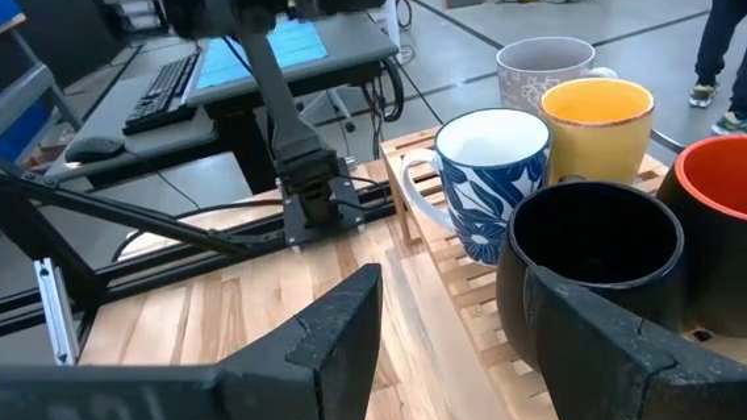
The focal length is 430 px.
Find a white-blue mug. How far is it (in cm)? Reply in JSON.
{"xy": [489, 169], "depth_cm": 28.9}
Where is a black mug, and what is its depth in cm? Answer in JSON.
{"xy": [595, 256], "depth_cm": 27.7}
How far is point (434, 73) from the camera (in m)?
3.128
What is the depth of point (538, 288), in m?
0.095
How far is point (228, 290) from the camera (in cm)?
64.2
